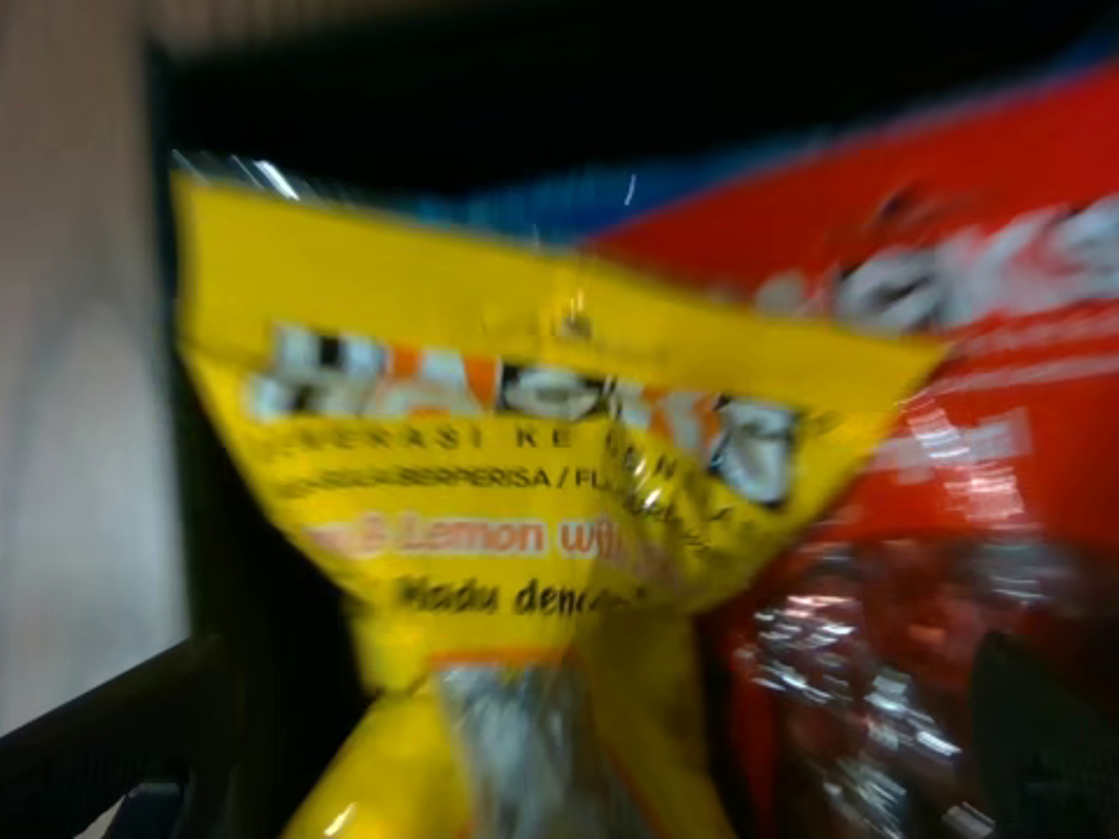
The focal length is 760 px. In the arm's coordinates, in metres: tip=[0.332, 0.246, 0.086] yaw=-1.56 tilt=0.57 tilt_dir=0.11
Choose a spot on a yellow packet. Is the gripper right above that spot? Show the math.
Yellow packet: pixel (539, 441)
Where the gripper would land: (597, 671)
Error right in the picture ≈ -0.009 m
Error up in the picture ≈ 0.033 m
Picture right, in the arm's axes = (cos(yaw), sin(yaw)) = (cos(-1.56), sin(-1.56)) = (0.011, -1.000)
Picture up, in the arm's axes = (-sin(yaw), cos(yaw)) = (1.000, 0.011)
Move = error right × picture right + error up × picture up = -0.009 × (0.011, -1.000) + 0.033 × (1.000, 0.011) = (0.033, 0.009) m
Target = tip + move = (0.332, 0.246) + (0.033, 0.009) = (0.365, 0.255) m
Distance to move = √(0.033² + 0.009²) = 0.034 m
Lined up (within 0.02 m)? 0.034 ≥ 0.02, so no
